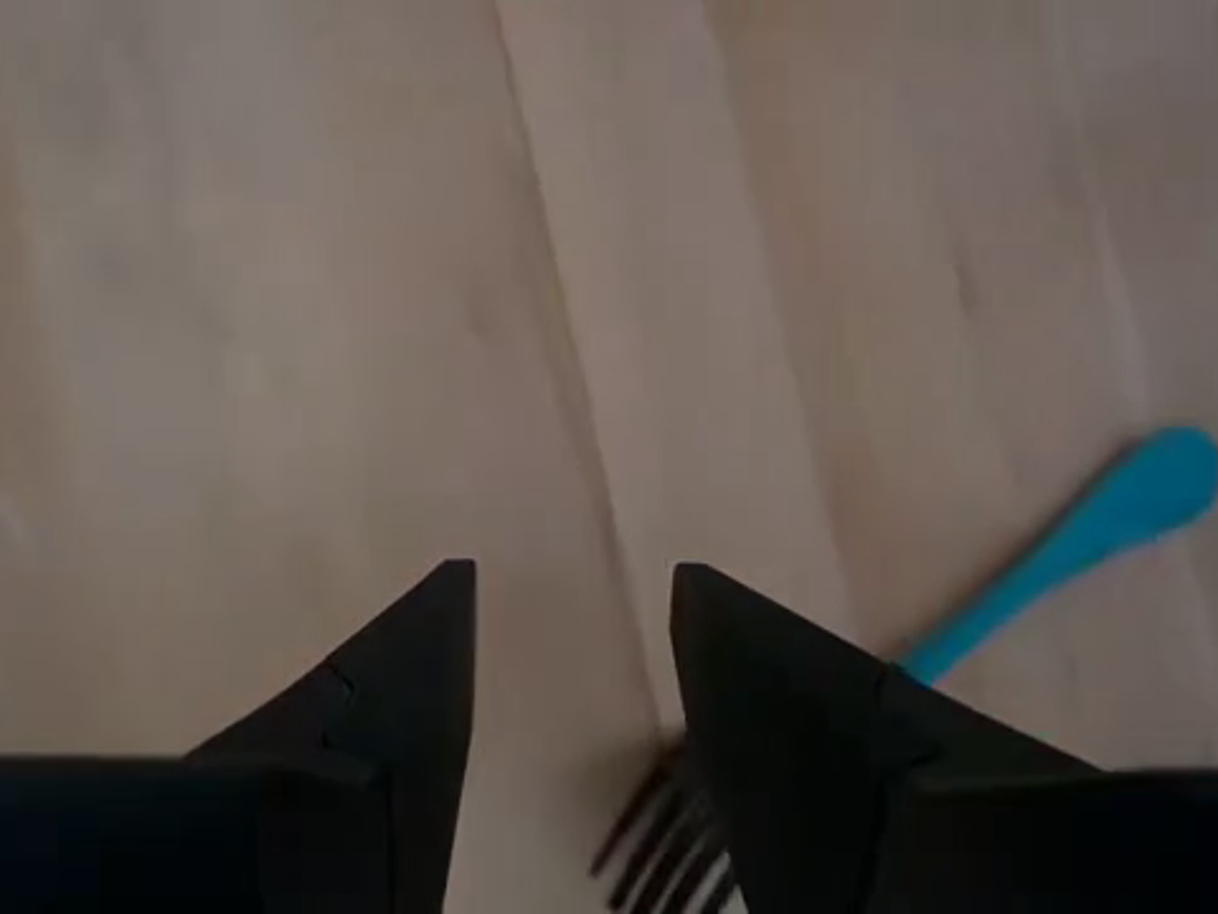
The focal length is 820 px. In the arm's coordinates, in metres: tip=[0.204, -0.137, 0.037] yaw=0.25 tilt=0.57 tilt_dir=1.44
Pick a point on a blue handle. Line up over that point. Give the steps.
Blue handle: pixel (1150, 496)
Where the gripper would land: (505, 608)
Error right in the image ~ 0.158 m
Error up in the image ~ 0.026 m
Image right, in the arm's axes = (cos(yaw), sin(yaw)) = (cos(0.25), sin(0.25)) = (0.969, 0.247)
Image up, in the arm's axes = (-sin(yaw), cos(yaw)) = (-0.247, 0.969)
Move = error right * image right + error up * image up = 0.158 * (0.969, 0.247) + 0.026 * (-0.247, 0.969) = (0.147, 0.064) m
New position = tip + move = (0.204, -0.137) + (0.147, 0.064) = (0.351, -0.073) m
Distance to move = sqrt(0.147**2 + 0.064**2) = 0.160 m
Lined up before moving (within 0.02 m)? 0.160 >= 0.02, so no
